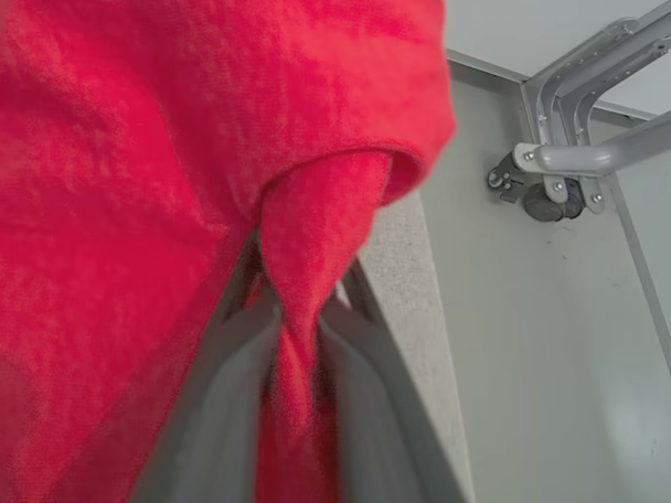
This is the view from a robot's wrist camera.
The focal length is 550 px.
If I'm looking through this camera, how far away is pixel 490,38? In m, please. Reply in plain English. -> Measured from the camera, pixel 490,38 is 0.744 meters away.
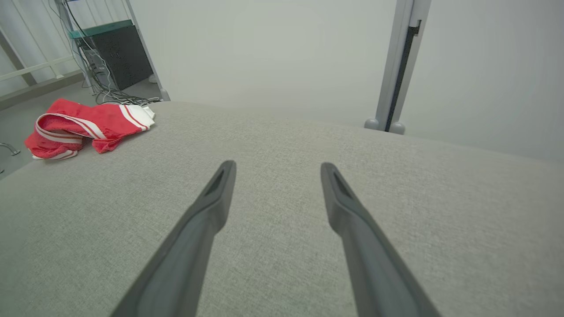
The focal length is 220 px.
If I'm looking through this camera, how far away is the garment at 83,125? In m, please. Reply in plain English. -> Measured from the camera, the garment at 83,125 is 0.366 meters away.
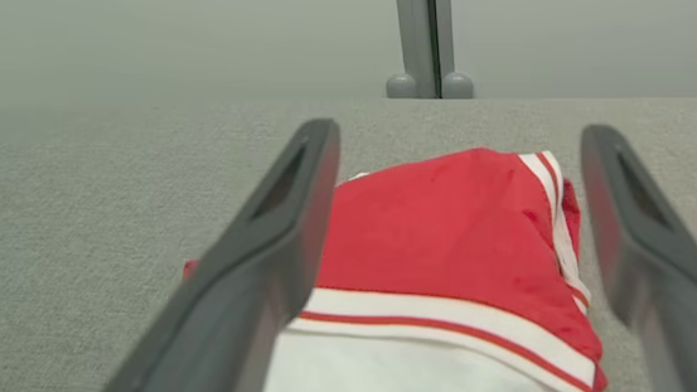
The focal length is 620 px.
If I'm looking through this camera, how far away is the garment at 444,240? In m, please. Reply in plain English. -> Measured from the camera, the garment at 444,240 is 0.253 meters away.
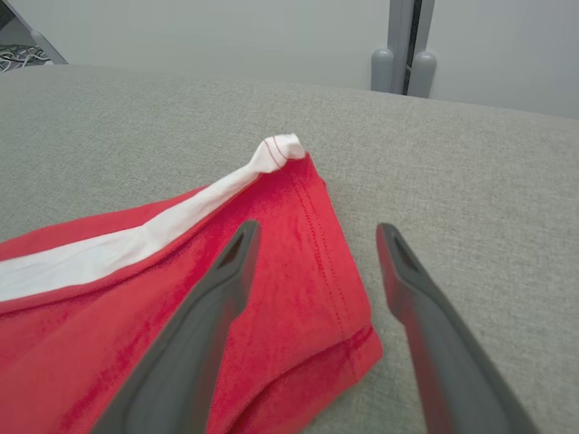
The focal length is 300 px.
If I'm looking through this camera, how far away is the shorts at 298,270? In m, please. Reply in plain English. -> Measured from the camera, the shorts at 298,270 is 0.163 meters away.
